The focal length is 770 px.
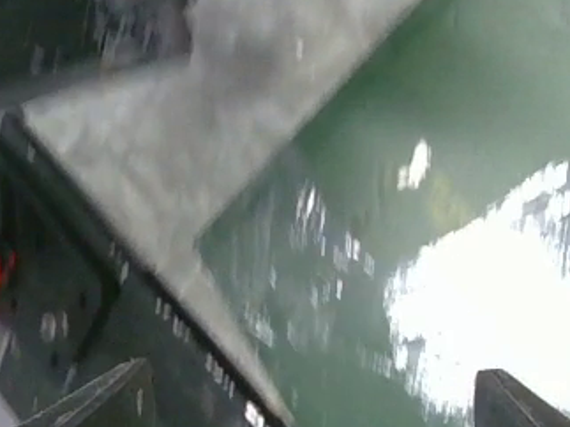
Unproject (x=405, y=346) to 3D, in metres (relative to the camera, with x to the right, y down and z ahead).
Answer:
(0.041, 0.046, 0.258)

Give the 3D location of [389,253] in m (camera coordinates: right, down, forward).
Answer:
(0.036, 0.014, 0.261)

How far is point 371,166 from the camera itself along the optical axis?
259 mm

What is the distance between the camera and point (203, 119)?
0.317 meters

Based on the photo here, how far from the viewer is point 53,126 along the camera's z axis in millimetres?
381

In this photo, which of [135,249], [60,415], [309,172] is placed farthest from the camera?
[135,249]

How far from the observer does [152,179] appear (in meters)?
0.339

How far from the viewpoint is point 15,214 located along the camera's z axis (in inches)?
15.23

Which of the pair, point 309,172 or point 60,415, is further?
point 309,172

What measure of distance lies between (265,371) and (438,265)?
0.275 feet

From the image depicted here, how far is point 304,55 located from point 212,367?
13.2cm

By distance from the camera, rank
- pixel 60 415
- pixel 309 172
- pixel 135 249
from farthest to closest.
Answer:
pixel 135 249 → pixel 309 172 → pixel 60 415

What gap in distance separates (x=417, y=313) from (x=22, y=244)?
0.219m

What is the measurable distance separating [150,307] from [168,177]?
0.058m

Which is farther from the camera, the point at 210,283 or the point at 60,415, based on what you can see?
the point at 210,283

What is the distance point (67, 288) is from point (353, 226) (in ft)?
0.528

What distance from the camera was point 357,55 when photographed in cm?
26.9

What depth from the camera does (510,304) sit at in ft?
0.769

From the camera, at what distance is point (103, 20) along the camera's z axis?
161mm

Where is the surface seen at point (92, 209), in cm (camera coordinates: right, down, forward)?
(-8.9, -0.1, 36.5)

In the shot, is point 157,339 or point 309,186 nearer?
point 309,186

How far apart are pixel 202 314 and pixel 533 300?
0.481 ft

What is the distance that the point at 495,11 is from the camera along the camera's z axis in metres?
0.236
